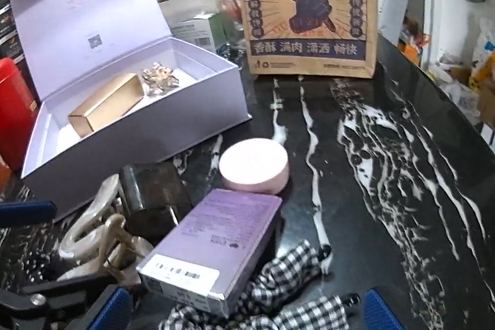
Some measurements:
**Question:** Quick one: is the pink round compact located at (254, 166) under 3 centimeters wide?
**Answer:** nope

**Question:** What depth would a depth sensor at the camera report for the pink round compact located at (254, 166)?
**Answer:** 20.3 centimeters

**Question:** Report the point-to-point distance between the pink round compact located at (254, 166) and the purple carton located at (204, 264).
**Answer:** 8.9 centimeters

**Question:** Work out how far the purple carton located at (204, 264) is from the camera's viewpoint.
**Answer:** 13.8 centimeters

